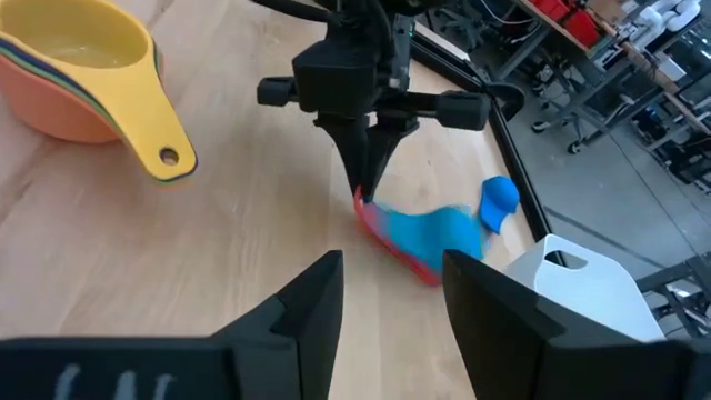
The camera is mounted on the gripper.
How far are the pincers' tips from the yellow cup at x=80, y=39? A rough figure will do. Answer: roughly 25 cm
